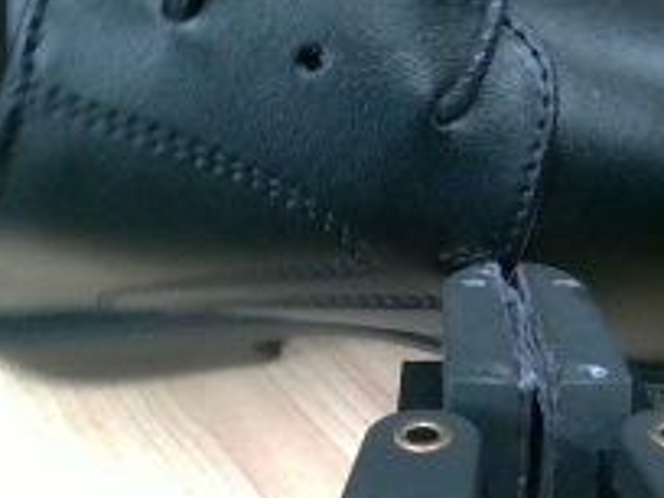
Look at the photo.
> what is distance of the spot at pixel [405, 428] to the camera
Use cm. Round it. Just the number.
7
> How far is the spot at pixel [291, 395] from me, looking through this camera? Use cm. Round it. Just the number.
17
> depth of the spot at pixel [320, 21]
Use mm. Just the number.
99
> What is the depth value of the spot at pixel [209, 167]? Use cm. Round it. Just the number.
10
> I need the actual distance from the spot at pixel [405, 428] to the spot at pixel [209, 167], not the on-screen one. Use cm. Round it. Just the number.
5
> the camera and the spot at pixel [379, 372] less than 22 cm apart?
yes
